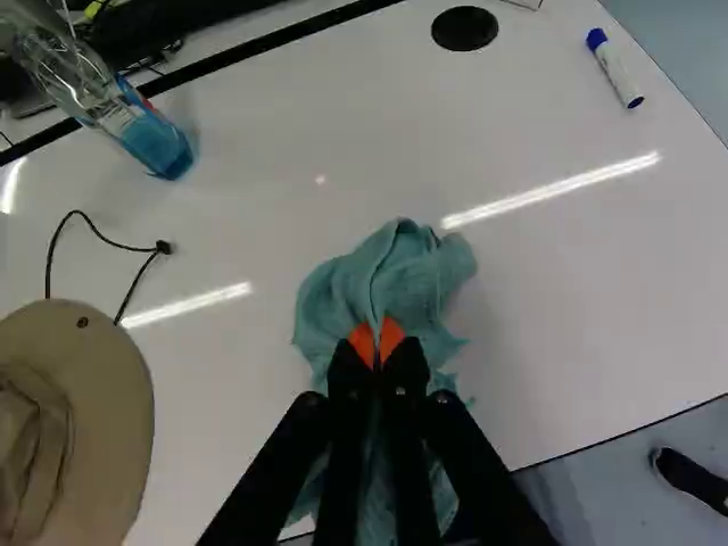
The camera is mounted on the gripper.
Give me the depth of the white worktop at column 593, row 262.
Roughly 10 in.
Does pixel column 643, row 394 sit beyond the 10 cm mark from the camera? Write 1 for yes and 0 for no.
1
